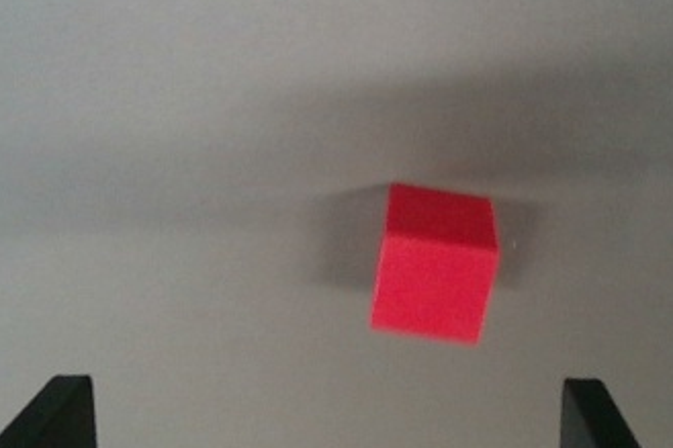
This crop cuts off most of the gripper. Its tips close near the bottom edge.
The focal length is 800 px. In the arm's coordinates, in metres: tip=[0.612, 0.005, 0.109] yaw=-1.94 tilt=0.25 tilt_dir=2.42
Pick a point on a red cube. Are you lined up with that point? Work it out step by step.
Red cube: pixel (438, 264)
Going straight down, the gripper lands at: (376, 210)
Gap right in the picture ~ 0.021 m
Gap up in the picture ~ 0.001 m
Picture right, in the arm's axes = (cos(yaw), sin(yaw)) = (cos(-1.94), sin(-1.94)) = (-0.361, -0.933)
Picture up, in the arm's axes = (-sin(yaw), cos(yaw)) = (0.933, -0.361)
Move = gap right * picture right + gap up * picture up = 0.021 * (-0.361, -0.933) + 0.001 * (0.933, -0.361) = (-0.007, -0.020) m
New position = tip + move = (0.612, 0.005) + (-0.007, -0.020) = (0.605, -0.015) m
Length of the move = sqrt((-0.007)**2 + (-0.020)**2) = 0.021 m
Lined up (within 0.02 m)? 0.021 >= 0.02, so no
